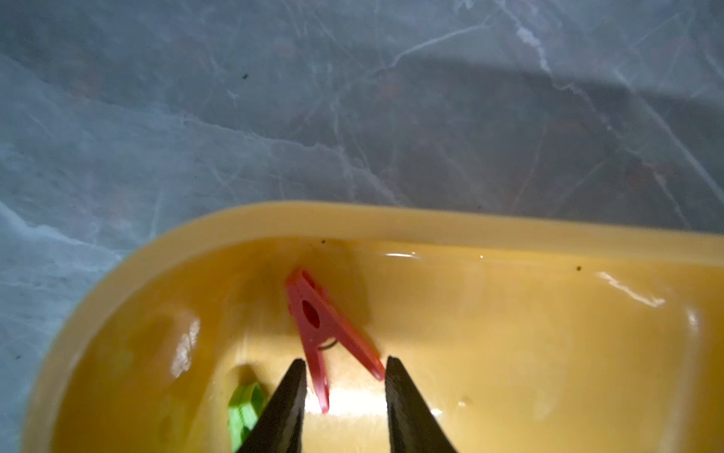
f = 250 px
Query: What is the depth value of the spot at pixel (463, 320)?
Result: approximately 11.7 centimetres
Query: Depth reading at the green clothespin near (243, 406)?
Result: approximately 10.5 centimetres
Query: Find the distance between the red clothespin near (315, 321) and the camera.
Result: approximately 10.8 centimetres
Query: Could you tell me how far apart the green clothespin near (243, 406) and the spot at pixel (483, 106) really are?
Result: approximately 15.8 centimetres
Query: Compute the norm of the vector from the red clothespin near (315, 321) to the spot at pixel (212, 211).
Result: approximately 6.2 centimetres
